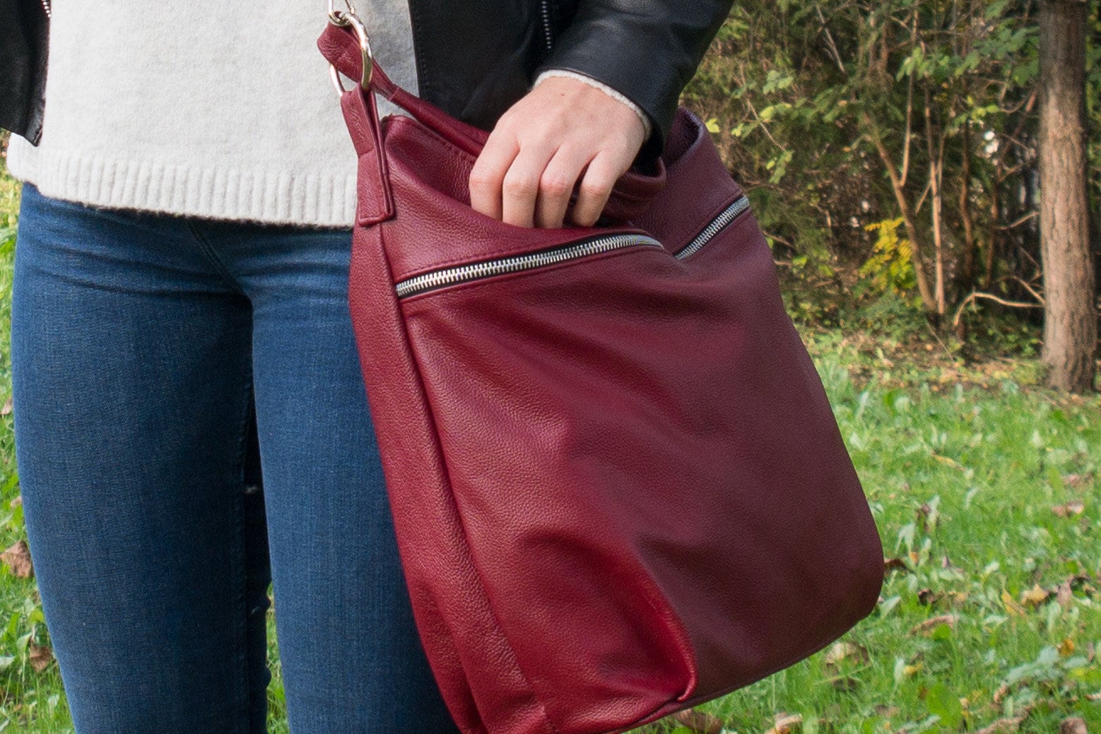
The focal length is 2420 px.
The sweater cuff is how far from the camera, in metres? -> 1.41 m
